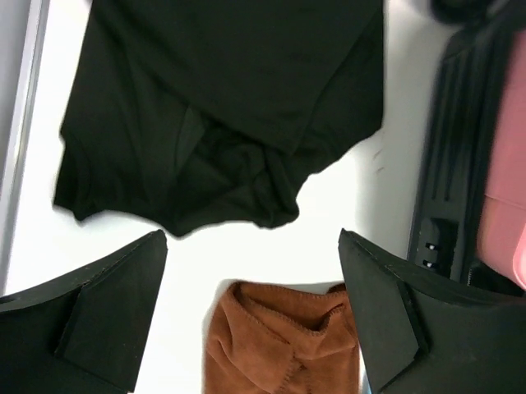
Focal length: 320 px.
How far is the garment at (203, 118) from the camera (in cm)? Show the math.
Actual size ≈ 31.6 cm
Edges: (64, 118), (381, 118)
Apparent size = 381 − 64 = 317 px
Distance from the camera = focal length × actual size / apparent size = 320 × 31.6 / 317 = 31.9 cm
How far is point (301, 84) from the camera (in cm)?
30.3
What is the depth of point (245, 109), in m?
0.296
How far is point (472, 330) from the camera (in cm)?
5.4
